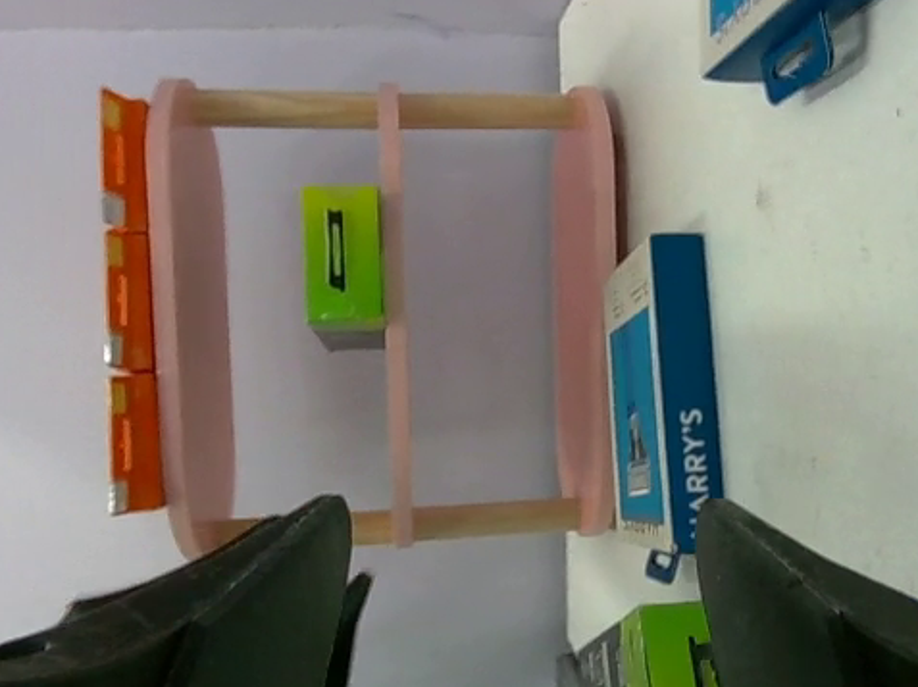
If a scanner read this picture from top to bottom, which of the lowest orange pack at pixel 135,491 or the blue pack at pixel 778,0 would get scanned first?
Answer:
the blue pack
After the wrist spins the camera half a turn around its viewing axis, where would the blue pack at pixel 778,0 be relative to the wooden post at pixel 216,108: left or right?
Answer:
left
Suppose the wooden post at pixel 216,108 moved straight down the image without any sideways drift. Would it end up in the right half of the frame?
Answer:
no
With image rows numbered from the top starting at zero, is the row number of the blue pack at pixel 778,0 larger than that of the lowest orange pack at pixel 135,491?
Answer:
no
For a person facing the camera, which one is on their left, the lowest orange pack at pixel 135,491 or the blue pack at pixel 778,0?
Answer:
the blue pack
